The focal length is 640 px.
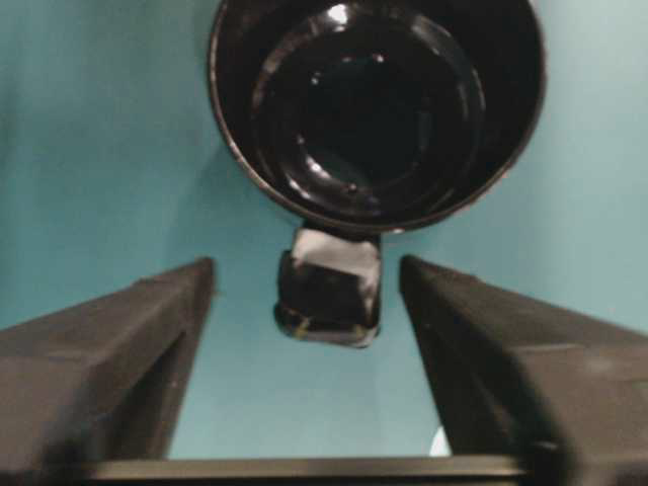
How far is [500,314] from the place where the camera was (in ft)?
0.375

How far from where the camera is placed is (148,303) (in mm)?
122

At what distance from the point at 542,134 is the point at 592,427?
0.406 ft

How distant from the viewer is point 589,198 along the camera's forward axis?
0.633 ft

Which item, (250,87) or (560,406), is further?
(250,87)

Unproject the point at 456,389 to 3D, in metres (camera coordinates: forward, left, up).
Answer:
(0.134, -0.030, -0.031)

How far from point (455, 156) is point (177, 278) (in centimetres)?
7.9

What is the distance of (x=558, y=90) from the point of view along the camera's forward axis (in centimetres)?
19.5

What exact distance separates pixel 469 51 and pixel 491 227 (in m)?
0.055

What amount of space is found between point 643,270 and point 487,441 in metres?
0.097

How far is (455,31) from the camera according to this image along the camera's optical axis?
16.5 centimetres

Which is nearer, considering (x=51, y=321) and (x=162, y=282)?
(x=51, y=321)

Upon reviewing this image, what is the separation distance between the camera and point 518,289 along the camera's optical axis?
0.631 ft

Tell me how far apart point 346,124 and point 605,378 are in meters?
0.113

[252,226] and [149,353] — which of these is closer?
[149,353]

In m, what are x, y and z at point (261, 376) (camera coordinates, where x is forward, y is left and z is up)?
(0.193, 0.015, -0.041)

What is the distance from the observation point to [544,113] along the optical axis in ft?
0.641

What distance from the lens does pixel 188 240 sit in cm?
19.7

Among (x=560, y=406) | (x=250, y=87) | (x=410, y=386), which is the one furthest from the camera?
(x=410, y=386)

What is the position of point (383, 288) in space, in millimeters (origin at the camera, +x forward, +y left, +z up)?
(194, -21, -15)

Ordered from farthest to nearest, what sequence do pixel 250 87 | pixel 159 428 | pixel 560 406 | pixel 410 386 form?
pixel 410 386 → pixel 250 87 → pixel 159 428 → pixel 560 406

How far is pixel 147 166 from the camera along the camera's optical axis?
0.198 m
